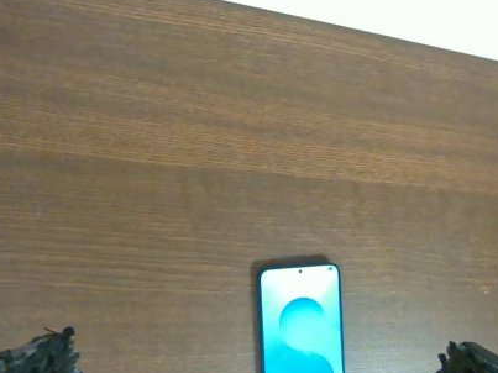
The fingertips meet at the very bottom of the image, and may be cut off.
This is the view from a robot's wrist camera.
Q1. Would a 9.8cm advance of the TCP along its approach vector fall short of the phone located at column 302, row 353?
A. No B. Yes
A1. B

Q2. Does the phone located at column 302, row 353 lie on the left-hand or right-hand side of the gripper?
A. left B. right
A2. B

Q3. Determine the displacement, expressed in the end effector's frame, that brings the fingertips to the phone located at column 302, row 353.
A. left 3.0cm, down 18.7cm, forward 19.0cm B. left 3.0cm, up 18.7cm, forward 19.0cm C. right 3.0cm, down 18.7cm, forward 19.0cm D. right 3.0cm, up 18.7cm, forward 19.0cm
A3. C

